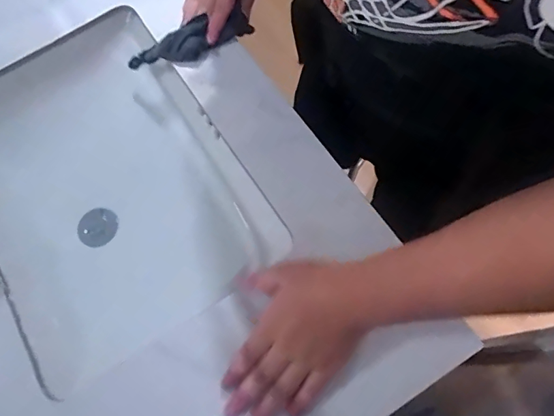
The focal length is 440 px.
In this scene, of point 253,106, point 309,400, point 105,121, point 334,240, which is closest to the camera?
point 309,400

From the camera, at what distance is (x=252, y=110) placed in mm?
537

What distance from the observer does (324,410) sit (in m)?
0.418

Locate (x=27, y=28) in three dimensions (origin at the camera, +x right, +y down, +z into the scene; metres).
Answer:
(-0.359, -0.258, 0.614)

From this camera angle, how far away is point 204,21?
565 millimetres

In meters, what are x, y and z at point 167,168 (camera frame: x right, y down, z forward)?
(-0.173, -0.062, 0.688)

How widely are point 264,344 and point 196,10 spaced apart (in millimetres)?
431

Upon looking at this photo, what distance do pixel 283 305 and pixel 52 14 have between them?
21.55 inches

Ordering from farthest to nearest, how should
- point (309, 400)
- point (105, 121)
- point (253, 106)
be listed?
point (105, 121)
point (253, 106)
point (309, 400)

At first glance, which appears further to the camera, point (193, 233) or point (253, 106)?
point (193, 233)

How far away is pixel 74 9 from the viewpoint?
2.011ft

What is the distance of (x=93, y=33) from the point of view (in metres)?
0.615

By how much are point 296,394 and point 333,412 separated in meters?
0.042

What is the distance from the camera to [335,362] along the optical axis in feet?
1.321

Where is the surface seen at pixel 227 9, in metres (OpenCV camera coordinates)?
(-0.065, -0.260, 0.568)

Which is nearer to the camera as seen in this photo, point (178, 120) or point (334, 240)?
point (334, 240)

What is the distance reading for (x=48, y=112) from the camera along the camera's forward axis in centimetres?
62.9

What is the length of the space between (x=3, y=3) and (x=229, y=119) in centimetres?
39.4

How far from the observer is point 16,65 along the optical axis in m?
0.588

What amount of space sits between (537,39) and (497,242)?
0.146m

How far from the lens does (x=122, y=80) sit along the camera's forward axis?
646mm

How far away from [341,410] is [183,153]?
442 millimetres

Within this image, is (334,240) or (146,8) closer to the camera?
(334,240)
